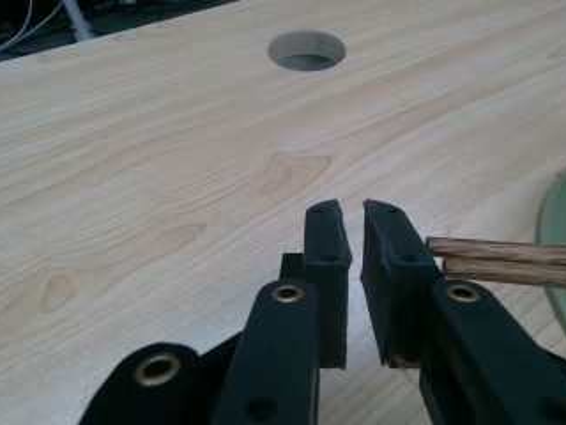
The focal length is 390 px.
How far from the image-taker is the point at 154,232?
6.59 inches

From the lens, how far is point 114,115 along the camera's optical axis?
21.7cm

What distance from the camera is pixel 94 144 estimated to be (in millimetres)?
204

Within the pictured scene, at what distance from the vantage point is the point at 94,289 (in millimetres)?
152

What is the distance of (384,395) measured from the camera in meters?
0.122

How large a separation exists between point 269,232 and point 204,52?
151 millimetres

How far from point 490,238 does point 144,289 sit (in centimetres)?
14.2

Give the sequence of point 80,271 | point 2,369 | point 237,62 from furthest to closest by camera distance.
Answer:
point 237,62 > point 80,271 > point 2,369

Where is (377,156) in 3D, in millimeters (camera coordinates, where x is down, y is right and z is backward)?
(-28, 47, -188)

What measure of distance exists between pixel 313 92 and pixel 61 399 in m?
0.183

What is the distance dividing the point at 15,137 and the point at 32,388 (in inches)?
5.39

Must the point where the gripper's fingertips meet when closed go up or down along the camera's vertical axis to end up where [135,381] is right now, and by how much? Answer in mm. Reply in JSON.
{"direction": "down", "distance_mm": 17}

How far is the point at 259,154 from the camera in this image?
0.193 meters

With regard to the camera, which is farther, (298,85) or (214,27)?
(214,27)

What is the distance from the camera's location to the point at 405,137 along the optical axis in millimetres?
196

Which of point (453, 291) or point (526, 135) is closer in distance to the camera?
point (453, 291)

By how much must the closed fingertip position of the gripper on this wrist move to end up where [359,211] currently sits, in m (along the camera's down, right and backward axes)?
(-0.008, 0.016, -0.056)

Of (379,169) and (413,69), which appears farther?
(413,69)

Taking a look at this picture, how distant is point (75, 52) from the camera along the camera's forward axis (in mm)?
260

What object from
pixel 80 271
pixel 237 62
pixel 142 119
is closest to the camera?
pixel 80 271

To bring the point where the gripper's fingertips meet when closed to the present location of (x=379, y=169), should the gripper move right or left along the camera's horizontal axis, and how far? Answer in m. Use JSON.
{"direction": "right", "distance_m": 0.028}

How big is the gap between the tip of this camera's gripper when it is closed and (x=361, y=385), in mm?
51

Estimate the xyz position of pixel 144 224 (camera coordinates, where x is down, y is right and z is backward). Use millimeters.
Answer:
(5, -59, -170)

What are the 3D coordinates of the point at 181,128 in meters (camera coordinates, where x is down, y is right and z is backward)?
(-0.045, -0.053, -0.208)

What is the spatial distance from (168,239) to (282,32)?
176 millimetres

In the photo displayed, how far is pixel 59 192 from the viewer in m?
0.185

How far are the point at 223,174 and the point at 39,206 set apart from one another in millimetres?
82
